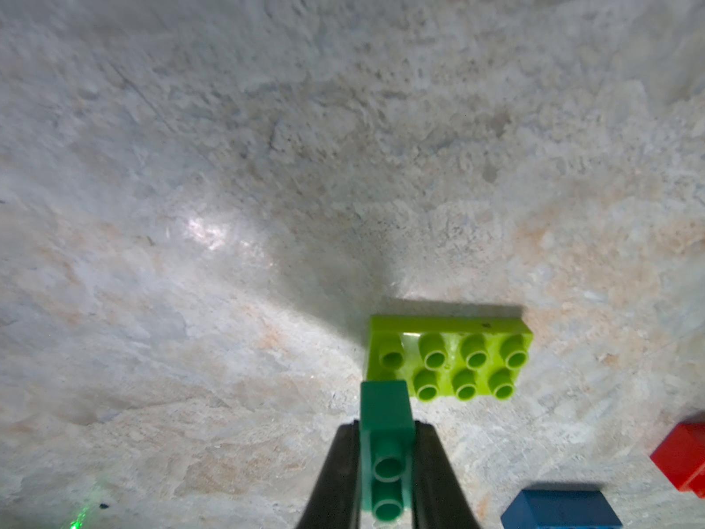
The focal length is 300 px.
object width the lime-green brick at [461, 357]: 3 centimeters
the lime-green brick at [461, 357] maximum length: 6 centimeters
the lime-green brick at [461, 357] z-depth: 11 centimeters
